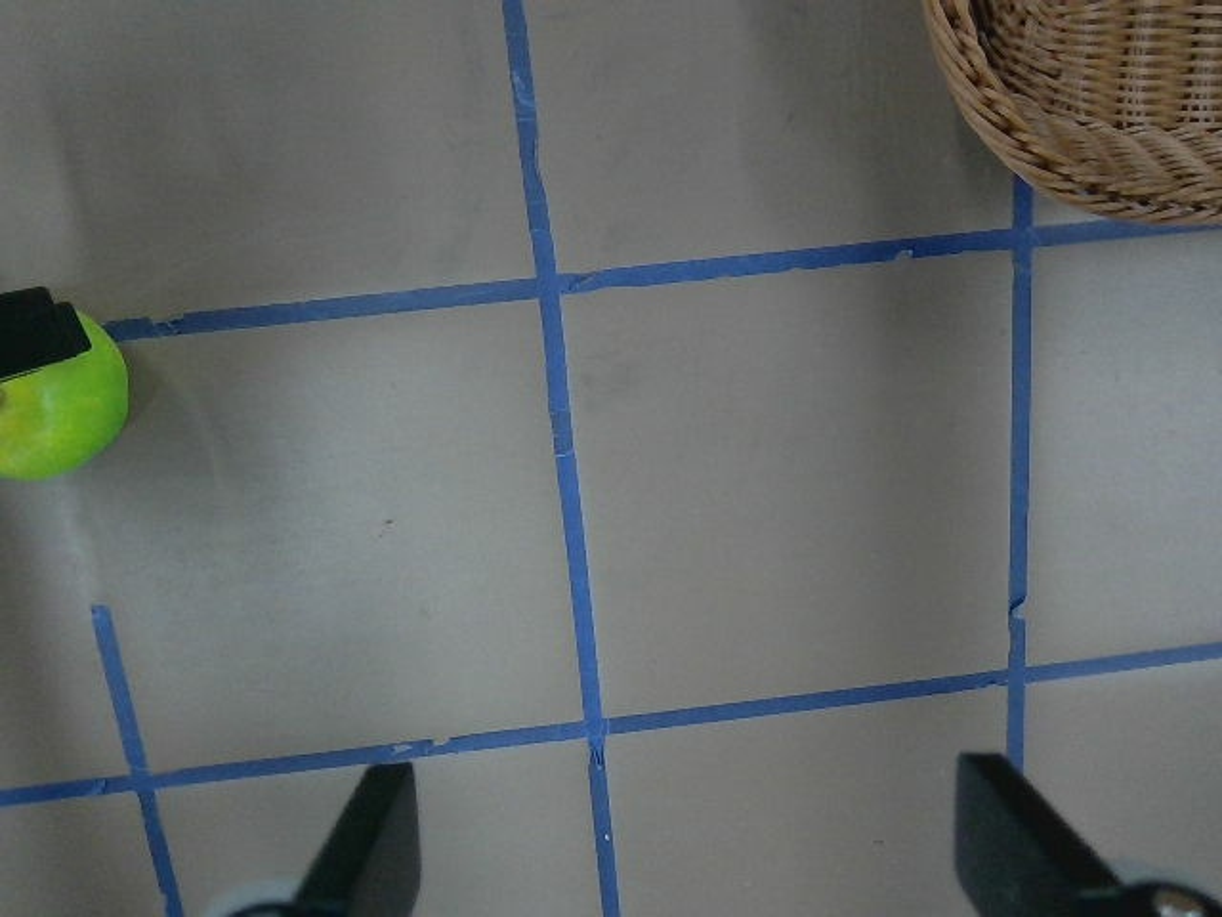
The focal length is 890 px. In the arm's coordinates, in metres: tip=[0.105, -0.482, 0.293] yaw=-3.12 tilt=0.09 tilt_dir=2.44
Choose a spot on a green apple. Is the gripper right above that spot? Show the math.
Green apple: pixel (65, 409)
Where the gripper would land: (604, 482)
Gap right in the image ≈ -0.230 m
Gap up in the image ≈ 0.051 m
Image right, in the arm's axes = (cos(yaw), sin(yaw)) = (cos(-3.12), sin(-3.12)) = (-1.000, -0.022)
Image up, in the arm's axes = (-sin(yaw), cos(yaw)) = (0.022, -1.000)
Move = gap right × image right + gap up × image up = -0.230 × (-1.000, -0.022) + 0.051 × (0.022, -1.000) = (0.231, -0.046) m
New position = tip + move = (0.105, -0.482) + (0.231, -0.046) = (0.336, -0.528) m
Distance to move = √(0.231² + (-0.046)²) = 0.236 m
Lined up (within 0.02 m)? 0.236 ≥ 0.02, so no
